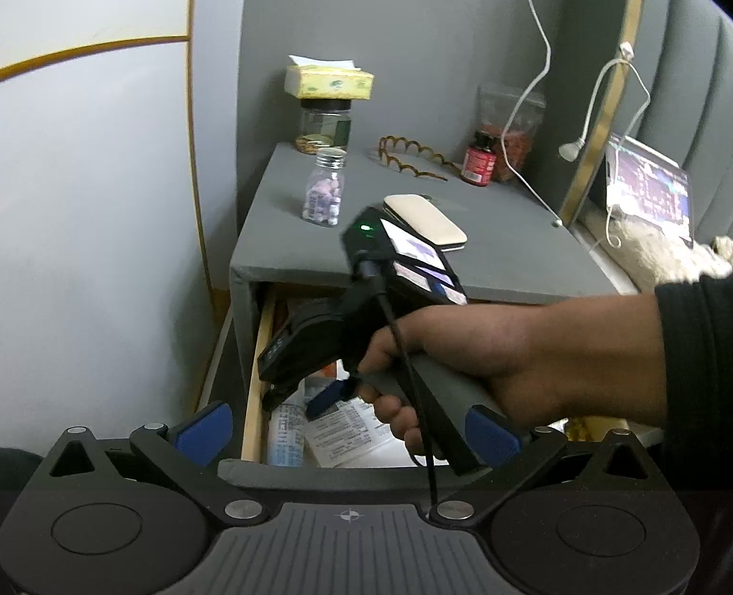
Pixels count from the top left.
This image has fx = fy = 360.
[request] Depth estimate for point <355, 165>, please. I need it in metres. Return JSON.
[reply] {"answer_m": 0.643}
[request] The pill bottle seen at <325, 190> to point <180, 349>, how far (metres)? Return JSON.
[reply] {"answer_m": 0.390}
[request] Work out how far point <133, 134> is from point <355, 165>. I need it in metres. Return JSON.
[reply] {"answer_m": 0.398}
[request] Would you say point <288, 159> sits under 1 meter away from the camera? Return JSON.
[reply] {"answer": true}
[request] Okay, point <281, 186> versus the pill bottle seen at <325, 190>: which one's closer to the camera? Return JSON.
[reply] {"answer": "pill bottle seen at <325, 190>"}
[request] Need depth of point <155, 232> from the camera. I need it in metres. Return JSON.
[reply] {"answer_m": 0.450}
